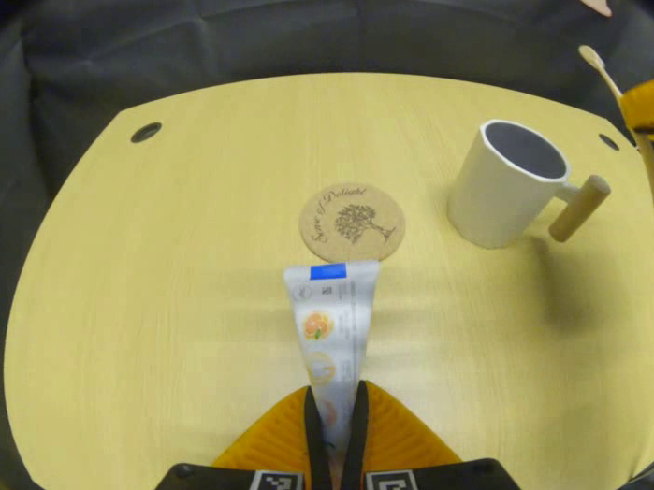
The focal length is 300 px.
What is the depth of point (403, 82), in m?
0.552
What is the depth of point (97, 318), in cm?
26.8
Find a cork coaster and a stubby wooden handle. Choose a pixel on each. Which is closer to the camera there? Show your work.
Cork coaster: pixel (350, 221), depth ≈ 33.8 cm
Stubby wooden handle: pixel (579, 207), depth ≈ 23.2 cm
Depths: 23.2 < 33.8
Closer: stubby wooden handle
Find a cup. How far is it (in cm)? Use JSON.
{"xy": [512, 177], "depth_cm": 22.2}
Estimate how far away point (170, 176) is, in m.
0.387
